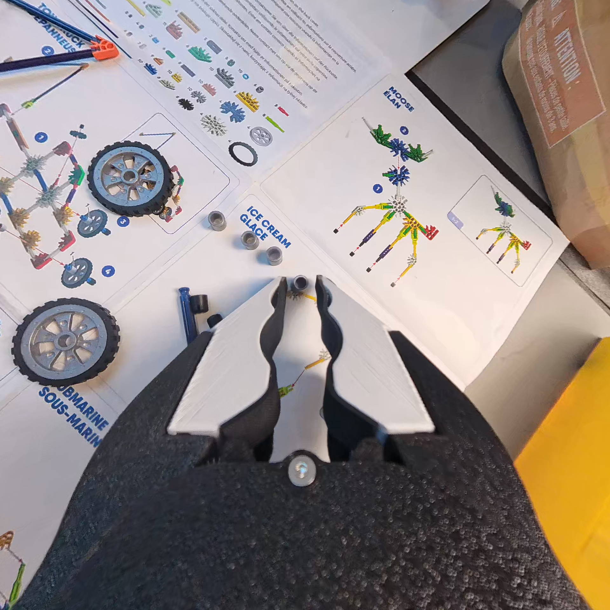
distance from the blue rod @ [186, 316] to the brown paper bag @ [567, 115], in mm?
My estimate is 277 mm.

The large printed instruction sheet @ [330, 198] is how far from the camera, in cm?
The depth is 17.1 cm.

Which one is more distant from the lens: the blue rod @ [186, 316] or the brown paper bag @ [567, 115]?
The brown paper bag is the farther one.

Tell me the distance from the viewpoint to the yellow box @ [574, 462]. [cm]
It's 13.4 cm away.

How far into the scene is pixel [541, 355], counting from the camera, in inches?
Pixel [541, 355] sits about 6.9 in away.

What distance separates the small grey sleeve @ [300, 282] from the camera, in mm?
The camera is 156 mm from the small grey sleeve @ [300, 282].

